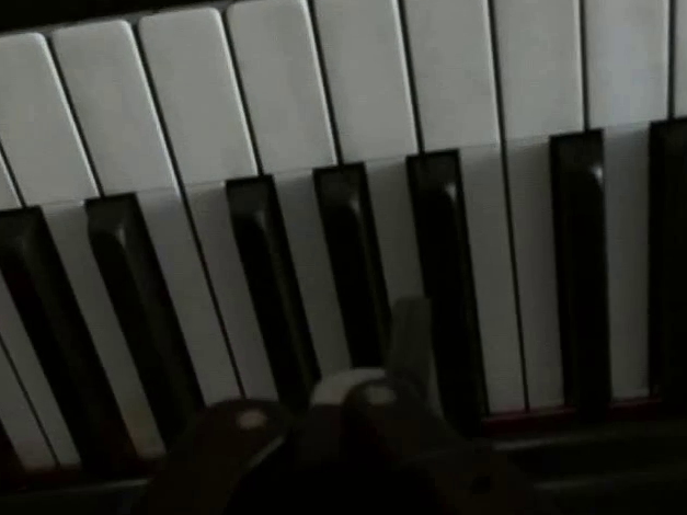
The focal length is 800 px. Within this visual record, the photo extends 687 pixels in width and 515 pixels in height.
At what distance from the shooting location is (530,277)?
9.56 inches

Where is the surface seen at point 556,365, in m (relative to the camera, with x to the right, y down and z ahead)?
(0.069, 0.035, 0.257)

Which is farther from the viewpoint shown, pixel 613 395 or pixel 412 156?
pixel 613 395

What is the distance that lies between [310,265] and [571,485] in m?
0.108

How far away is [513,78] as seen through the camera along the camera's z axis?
0.708ft

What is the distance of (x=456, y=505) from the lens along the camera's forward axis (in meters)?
0.090

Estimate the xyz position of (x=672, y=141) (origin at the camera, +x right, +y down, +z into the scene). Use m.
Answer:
(0.091, -0.032, 0.216)

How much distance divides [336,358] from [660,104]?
0.408 feet

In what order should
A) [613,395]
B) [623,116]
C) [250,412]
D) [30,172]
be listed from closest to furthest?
[250,412] → [623,116] → [30,172] → [613,395]

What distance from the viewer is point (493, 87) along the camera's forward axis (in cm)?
21.7

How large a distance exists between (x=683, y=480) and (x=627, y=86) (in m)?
0.125

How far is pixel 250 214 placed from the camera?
0.762 ft

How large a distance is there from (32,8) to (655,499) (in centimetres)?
23.6

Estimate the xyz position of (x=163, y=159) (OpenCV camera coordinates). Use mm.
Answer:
(-50, -28, 234)

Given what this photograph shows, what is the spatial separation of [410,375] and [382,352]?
4.78 inches

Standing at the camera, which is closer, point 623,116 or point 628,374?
point 623,116

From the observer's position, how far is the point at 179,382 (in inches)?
10.36

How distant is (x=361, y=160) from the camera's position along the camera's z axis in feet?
0.753

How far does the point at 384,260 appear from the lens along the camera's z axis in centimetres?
24.3

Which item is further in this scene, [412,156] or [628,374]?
[628,374]

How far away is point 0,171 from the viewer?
240 mm

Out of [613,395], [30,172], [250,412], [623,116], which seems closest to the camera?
[250,412]

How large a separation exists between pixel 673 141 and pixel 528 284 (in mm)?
60
